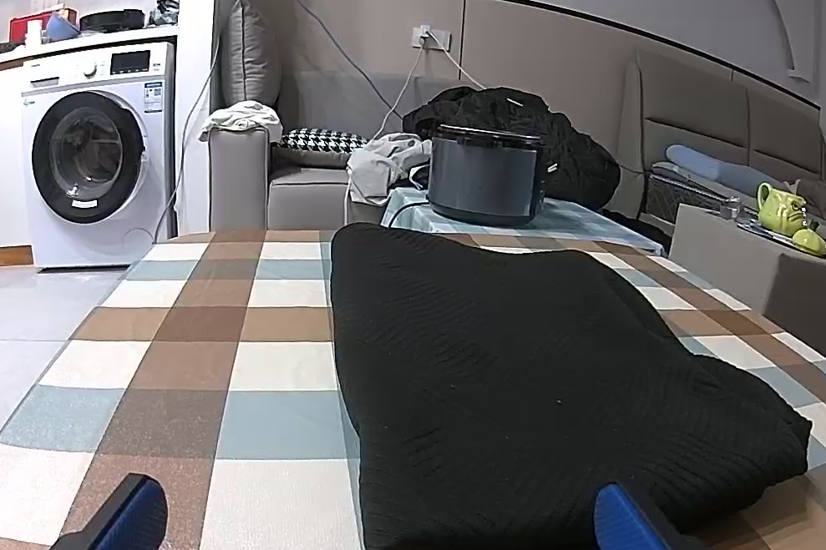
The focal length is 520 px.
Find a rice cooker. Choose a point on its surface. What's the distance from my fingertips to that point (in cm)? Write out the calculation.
Where the fingertips would meet: pixel (374, 470), depth: about 13.1 cm
Rice cooker: pixel (484, 177), depth: about 124.1 cm
Forward = object depth - fingertip depth = 124.1 - 13.1 = 111.0 cm
Right of the fingertips: about 27.6 cm
Down from the fingertips: about -43.4 cm
Distance = sqrt(forward^2 + right^2 + down^2) = sqrt(111.0^2 + 27.6^2 + (-43.4)^2) = 122.3 cm
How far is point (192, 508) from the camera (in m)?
0.23
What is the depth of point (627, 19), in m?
2.55
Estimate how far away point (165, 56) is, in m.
1.71
